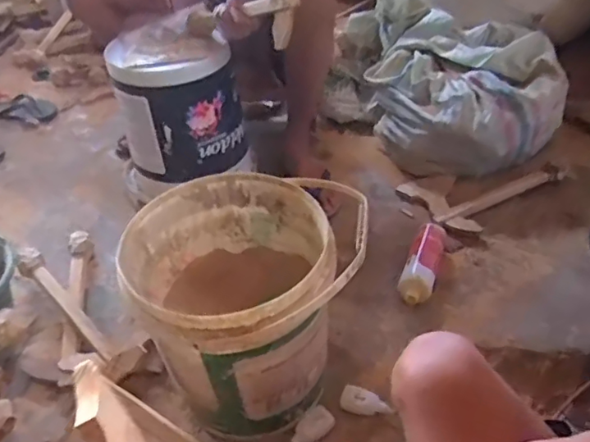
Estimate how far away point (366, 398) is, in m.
0.928
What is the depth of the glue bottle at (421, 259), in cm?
114.2
